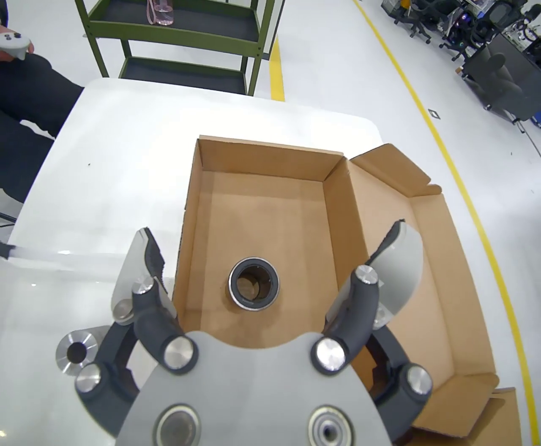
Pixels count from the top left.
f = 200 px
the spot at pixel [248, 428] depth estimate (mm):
43
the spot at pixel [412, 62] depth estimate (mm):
2089
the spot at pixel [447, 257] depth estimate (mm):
332
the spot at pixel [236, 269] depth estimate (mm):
195
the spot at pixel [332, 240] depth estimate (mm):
300
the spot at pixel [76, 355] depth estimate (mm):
163
